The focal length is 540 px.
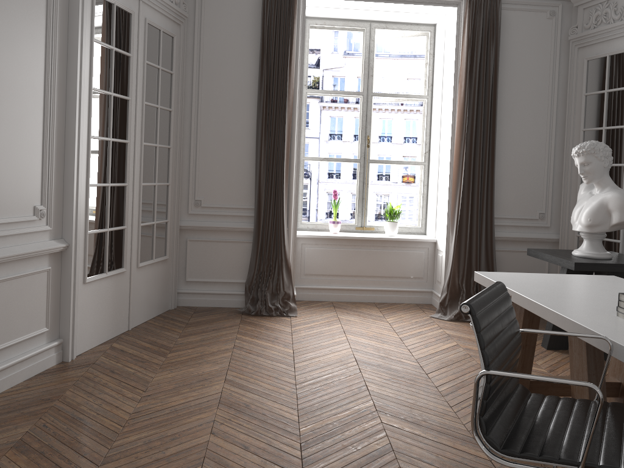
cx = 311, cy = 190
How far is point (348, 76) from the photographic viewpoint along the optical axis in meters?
8.78

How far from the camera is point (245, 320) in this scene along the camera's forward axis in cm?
476

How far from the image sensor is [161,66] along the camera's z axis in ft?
15.1

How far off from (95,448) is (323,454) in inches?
41.5

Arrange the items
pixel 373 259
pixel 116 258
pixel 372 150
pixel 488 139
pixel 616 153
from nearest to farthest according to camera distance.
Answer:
pixel 116 258 < pixel 616 153 < pixel 488 139 < pixel 373 259 < pixel 372 150

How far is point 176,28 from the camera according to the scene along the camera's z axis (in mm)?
4882

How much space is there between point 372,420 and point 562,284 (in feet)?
4.24

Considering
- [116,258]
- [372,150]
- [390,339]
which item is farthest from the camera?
[372,150]

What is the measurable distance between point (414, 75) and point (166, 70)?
505 cm

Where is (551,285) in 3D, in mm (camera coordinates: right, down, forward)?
(1324, 526, 2973)

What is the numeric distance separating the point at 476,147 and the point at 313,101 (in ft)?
13.1

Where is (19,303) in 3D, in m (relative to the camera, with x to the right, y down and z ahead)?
(-1.74, 0.67, 3.20)

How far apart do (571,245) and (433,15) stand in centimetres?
269

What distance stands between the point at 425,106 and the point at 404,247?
5.37ft

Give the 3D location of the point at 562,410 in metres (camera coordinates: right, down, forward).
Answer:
(0.87, 0.76, 1.86)

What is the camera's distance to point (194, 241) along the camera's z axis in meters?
5.17

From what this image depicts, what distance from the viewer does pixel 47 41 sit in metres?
3.33

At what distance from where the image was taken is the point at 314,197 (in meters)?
8.78

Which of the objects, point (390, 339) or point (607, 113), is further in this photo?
point (607, 113)

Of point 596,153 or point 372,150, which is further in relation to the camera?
point 372,150

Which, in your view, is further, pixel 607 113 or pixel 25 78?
pixel 607 113

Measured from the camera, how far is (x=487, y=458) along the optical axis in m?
2.54

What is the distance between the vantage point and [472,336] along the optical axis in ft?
15.0
